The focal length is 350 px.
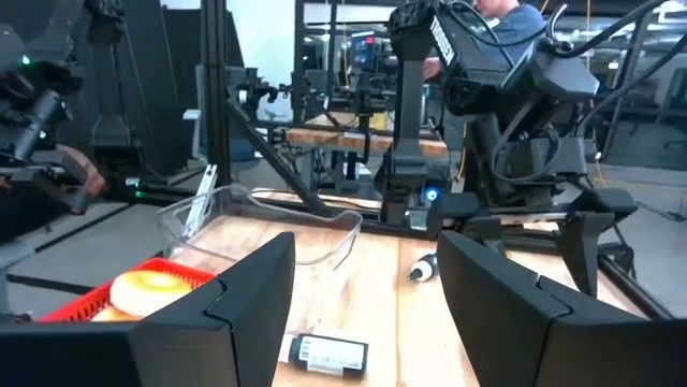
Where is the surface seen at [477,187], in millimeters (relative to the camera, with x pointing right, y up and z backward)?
(148, 4, -381)

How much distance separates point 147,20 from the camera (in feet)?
10.07

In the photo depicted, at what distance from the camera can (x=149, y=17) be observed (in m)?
3.09

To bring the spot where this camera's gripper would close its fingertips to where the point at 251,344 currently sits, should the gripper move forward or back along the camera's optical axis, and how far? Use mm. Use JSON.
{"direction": "back", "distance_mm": 42}

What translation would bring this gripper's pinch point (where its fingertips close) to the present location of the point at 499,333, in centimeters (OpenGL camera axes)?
(2.3, -1.2, 3.6)

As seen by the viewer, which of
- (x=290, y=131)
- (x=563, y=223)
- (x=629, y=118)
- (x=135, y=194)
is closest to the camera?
(x=563, y=223)

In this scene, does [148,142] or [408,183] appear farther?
[148,142]

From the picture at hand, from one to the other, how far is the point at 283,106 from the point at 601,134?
416.5 centimetres

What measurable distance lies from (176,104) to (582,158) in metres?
3.77

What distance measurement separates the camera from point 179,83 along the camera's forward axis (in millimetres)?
3462

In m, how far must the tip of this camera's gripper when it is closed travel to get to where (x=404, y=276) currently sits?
0.47

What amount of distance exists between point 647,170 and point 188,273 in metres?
5.58

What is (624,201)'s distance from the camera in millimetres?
320

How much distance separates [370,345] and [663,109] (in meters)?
5.47

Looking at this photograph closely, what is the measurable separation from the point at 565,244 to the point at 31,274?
2.43 meters

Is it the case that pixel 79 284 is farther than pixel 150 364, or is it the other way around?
pixel 79 284

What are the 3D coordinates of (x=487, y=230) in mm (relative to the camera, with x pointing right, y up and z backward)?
(134, -36, -319)

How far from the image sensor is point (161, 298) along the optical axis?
0.37 meters

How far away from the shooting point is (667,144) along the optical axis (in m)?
4.22

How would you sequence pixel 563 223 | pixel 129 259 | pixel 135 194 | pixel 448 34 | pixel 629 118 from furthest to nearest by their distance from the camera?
pixel 629 118
pixel 129 259
pixel 135 194
pixel 448 34
pixel 563 223

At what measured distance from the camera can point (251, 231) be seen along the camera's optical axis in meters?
0.67

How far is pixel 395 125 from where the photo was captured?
0.63 metres

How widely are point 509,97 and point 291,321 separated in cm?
35.3

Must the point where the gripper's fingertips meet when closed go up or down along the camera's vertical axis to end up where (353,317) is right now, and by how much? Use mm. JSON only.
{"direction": "down", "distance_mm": 145}

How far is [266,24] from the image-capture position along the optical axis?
115.77 inches

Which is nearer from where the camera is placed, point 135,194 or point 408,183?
point 408,183

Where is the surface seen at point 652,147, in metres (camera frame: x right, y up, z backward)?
(3.841, 0.530, -4.273)
